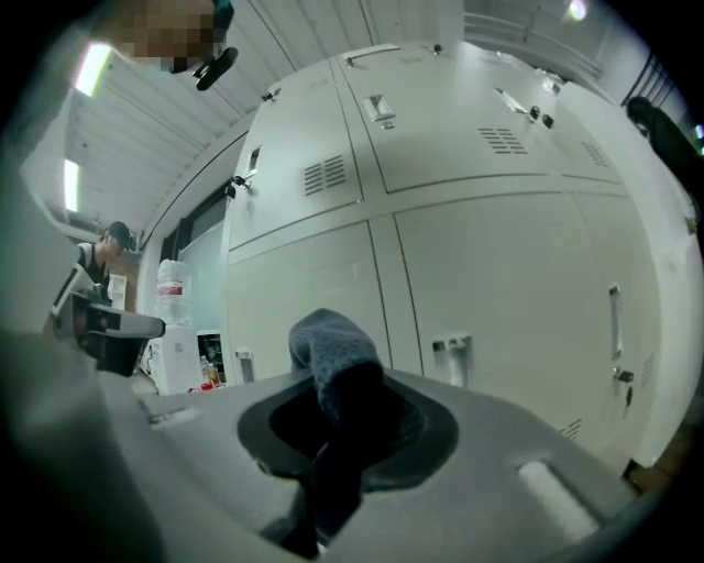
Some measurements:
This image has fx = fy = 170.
- Is it the case that the point at (480, 283) is closer to the camera than the point at (233, 316)?
- yep
- Q: distance between the point at (491, 349) and the point at (233, 316)?
- 36.3 cm
- Please tell me the depth of the point at (483, 360) as seen from the camera.
- 13.8 cm
- Does the point at (227, 360) lie farther from the camera than the point at (435, 166)?
- yep
- Could you estimate how far the point at (491, 349) is from the camera?
- 13.7 cm
- How far is the point at (483, 360) to the point at (480, 283)?
- 8.2 cm
- How far away does the point at (483, 312) sit from the point where this was shot?
- 14.6 cm
